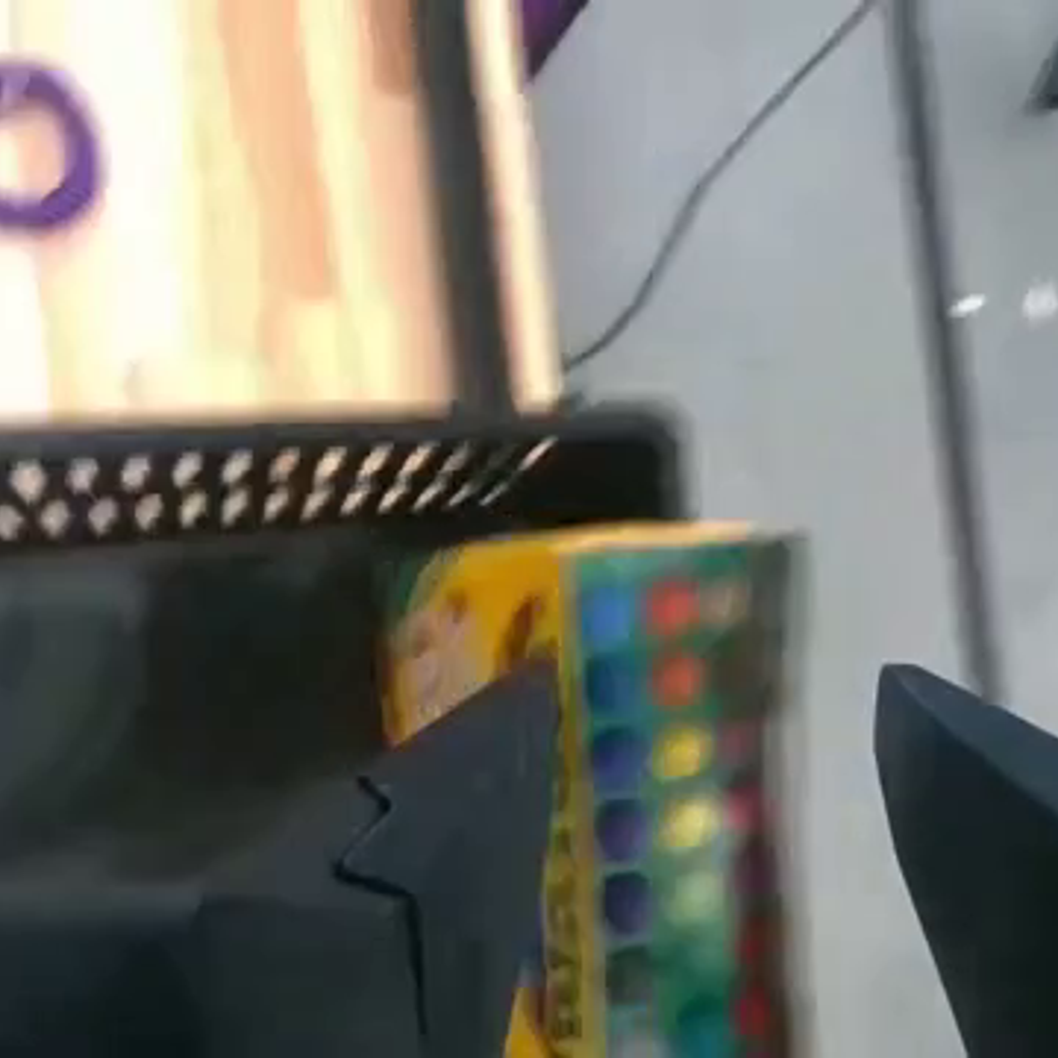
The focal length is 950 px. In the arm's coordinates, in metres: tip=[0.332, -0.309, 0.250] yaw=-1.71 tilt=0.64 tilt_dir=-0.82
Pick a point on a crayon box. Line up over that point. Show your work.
Crayon box: pixel (606, 780)
Where the gripper would land: (735, 696)
Gap right in the image ≈ -0.015 m
Gap up in the image ≈ -0.009 m
Image right, in the arm's axes = (cos(yaw), sin(yaw)) = (cos(-1.71), sin(-1.71)) = (-0.139, -0.990)
Image up, in the arm's axes = (-sin(yaw), cos(yaw)) = (0.990, -0.139)
Move = gap right * image right + gap up * image up = -0.015 * (-0.139, -0.990) + (-0.009) * (0.990, -0.139) = (-0.007, 0.016) m
New position = tip + move = (0.332, -0.309) + (-0.007, 0.016) = (0.325, -0.293) m
Distance to move = sqrt((-0.007)^2 + 0.016^2) = 0.017 m
Lined up already (within 0.02 m)? 0.017 < 0.02, so yes
